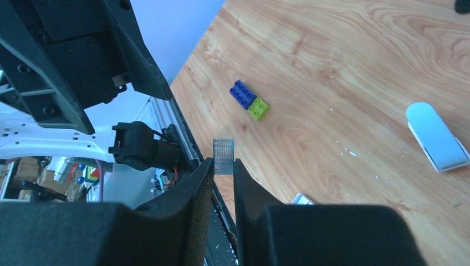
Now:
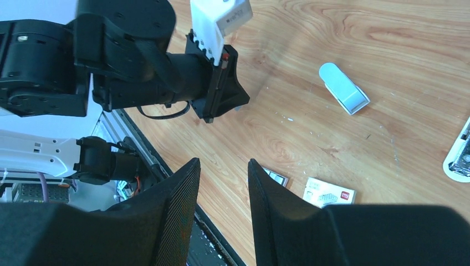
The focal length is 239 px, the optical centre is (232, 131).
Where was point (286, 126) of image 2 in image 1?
[345, 160]
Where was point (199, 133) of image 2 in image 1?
[244, 140]
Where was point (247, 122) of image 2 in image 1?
[300, 143]
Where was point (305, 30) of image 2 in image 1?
[393, 48]
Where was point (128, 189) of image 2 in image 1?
[165, 176]
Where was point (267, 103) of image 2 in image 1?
[328, 128]
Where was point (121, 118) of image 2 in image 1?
[169, 102]
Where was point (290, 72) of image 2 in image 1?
[363, 97]
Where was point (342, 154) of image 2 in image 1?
[415, 216]
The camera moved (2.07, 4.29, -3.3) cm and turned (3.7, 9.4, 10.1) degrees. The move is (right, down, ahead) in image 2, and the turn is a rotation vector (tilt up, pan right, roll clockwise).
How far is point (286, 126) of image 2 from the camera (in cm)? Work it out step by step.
Same point in image 1: (345, 160)
Lens distortion: small
With the camera's turn undone = (345, 160) rotated by (-3.7, -9.4, -10.1) degrees = (305, 158)
Parallax in y = 158 - 126 = 32 px
Pixels from centre = 158 - 131 = 27 px
Depth = (focal length * move down - pixels from centre * move ahead) / parallax = (239 * 4.29 - 27 * (-3.3)) / 32 = (1025.31 - (-89.1)) / 32 = 1114.41 / 32 = 34.8 cm
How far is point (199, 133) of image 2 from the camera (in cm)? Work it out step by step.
Same point in image 1: (244, 140)
Lens distortion: small
With the camera's turn undone = (244, 140) rotated by (-3.7, -9.4, -10.1) degrees = (208, 157)
Parallax in y = 157 - 133 = 24 px
Pixels from centre = 157 - 131 = 26 px
Depth = (focal length * move down - pixels from centre * move ahead) / parallax = (239 * 4.29 - 26 * (-3.3)) / 24 = (1025.31 - (-85.8)) / 24 = 1111.11 / 24 = 46.3 cm
